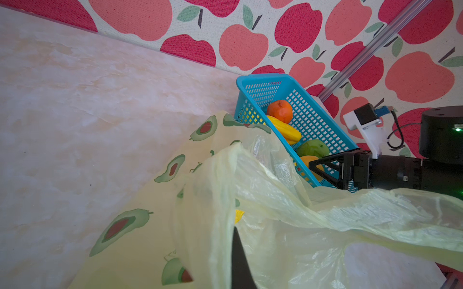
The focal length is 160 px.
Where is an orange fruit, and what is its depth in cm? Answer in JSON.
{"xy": [278, 109], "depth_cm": 41.3}
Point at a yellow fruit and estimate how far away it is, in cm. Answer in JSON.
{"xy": [291, 134], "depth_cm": 39.7}
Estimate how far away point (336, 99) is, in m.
0.816
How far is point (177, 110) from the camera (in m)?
0.373
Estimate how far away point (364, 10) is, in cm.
56.8
